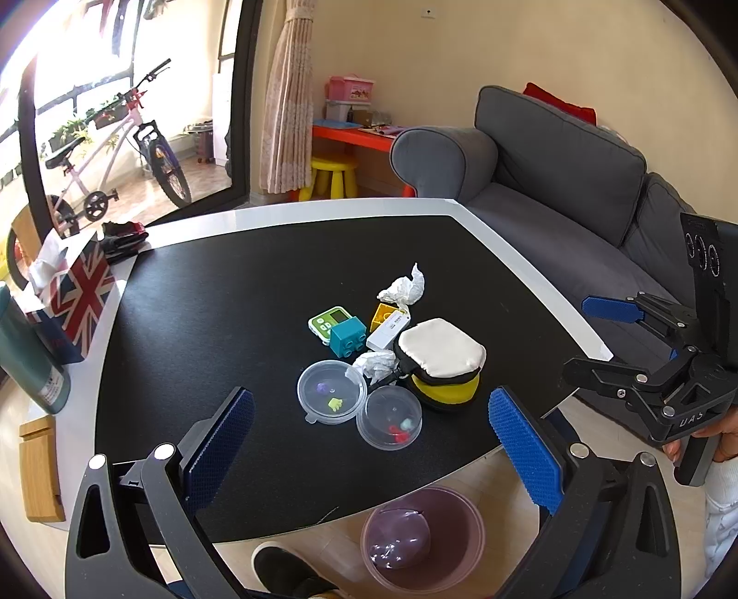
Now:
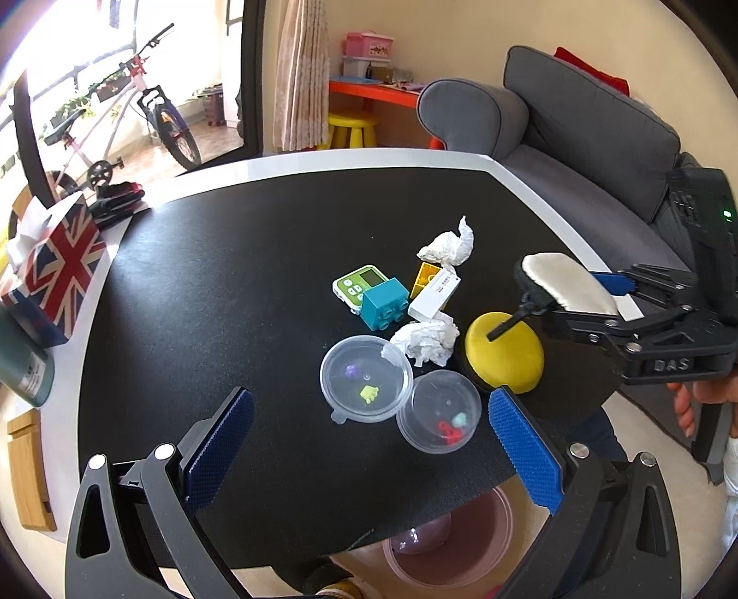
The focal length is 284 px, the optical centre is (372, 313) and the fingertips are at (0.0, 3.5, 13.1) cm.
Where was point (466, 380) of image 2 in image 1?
[410, 393]
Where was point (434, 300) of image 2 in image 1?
[387, 335]
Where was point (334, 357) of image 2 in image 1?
[308, 376]
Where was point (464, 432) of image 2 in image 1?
[410, 433]
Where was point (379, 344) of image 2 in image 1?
[343, 367]
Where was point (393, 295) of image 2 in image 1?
[354, 329]
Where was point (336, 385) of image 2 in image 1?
[310, 397]
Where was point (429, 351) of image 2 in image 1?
[381, 374]
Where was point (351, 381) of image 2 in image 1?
[321, 395]
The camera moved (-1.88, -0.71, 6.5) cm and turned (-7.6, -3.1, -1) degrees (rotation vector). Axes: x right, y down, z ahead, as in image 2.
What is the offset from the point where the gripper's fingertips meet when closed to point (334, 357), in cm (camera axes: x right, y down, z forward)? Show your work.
Match in image 1: (308, 376)
Lens distortion: too large to triangulate
Depth by eye ≈ 19.0 cm
Right of the camera = (x - centre x) × depth / focal length = (334 - 372) × 19.0 / 284 = -2.5 cm
Down from the camera = (y - centre y) × depth / focal length = (357 - 313) × 19.0 / 284 = 2.9 cm
Offset = (right, down, depth) - fingertips = (-2.5, 2.9, 19.0) - (0.0, 3.5, 13.1) = (-2.5, -0.6, 5.9) cm
Would closing now pinch that exact spot? no
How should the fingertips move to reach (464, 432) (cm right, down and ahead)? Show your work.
Match in image 1: (410, 433)
Lens distortion: too large to triangulate
Depth by eye ≈ 17.5 cm
Right of the camera ≈ 6.3 cm
Down from the camera ≈ 8.2 cm
Offset = (right, down, depth) - fingertips = (6.3, 8.2, 17.5) - (0.0, 3.5, 13.1) = (6.3, 4.7, 4.4) cm
Would closing now pinch that exact spot? no
